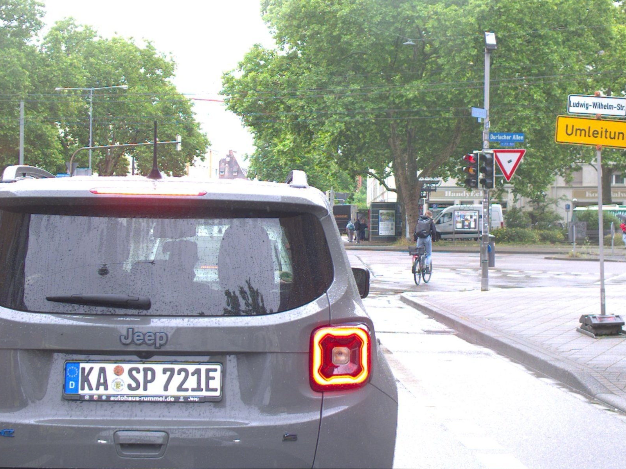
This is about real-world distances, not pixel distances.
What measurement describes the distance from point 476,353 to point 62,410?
12.0 metres

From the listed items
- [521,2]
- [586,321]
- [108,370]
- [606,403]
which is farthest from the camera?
[521,2]

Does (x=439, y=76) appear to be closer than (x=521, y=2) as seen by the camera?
No

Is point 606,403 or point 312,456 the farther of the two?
point 606,403

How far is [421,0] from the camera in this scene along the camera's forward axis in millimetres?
71585

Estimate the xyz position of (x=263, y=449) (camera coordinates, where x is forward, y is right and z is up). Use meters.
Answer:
(4.38, -0.16, -0.70)

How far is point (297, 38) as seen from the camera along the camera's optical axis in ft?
248

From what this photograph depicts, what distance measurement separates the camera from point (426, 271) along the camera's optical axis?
33188 mm

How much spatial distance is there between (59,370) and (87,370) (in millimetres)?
119

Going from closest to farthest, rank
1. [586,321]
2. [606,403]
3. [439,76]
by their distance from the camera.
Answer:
[606,403], [586,321], [439,76]

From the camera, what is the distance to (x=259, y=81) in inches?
2944

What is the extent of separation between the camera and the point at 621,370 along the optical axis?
12943 mm

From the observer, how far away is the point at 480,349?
54.1 ft

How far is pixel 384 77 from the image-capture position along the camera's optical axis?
7470 cm

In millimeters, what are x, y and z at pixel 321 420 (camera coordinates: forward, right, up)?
(4432, 29, -611)

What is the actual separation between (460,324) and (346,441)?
52.8 feet

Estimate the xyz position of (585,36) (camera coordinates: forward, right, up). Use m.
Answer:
(75.68, 15.33, 11.09)

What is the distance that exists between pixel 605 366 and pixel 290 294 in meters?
9.53

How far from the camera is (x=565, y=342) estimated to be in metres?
16.1

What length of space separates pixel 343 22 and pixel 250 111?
28.3 ft

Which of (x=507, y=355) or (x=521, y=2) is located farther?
(x=521, y=2)

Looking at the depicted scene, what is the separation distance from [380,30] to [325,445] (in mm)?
67219

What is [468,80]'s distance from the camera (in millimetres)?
74103
